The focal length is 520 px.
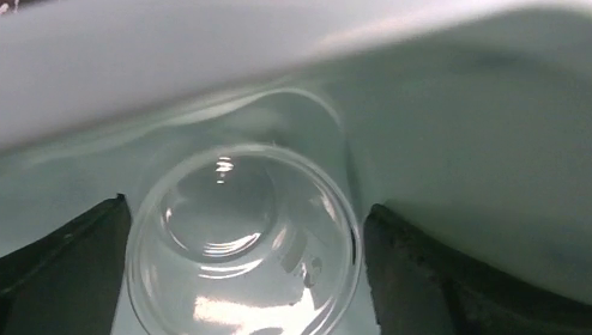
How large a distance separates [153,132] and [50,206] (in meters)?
0.044

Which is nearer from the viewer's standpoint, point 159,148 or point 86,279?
point 86,279

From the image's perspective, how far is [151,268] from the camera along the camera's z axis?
180 millimetres

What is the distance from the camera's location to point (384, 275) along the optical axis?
13.3 centimetres

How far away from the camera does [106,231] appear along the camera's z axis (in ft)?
0.420

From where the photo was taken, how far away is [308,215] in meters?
0.182

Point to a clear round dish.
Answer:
(243, 269)

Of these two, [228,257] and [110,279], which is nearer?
[110,279]

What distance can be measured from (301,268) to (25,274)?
11.3 cm

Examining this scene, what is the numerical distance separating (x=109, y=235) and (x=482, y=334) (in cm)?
9.2

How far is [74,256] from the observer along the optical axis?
0.106 meters

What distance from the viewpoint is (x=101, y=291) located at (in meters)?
0.125

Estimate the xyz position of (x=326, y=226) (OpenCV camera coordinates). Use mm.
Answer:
(10, 20, 182)

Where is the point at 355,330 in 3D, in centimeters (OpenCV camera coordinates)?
(2.2, 6.2, 20.2)

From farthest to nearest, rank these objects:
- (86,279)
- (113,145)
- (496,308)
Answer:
(113,145), (86,279), (496,308)

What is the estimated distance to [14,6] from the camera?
0.167m

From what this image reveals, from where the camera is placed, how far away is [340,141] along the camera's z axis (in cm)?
17.2

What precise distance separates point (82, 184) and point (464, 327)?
13.5 cm
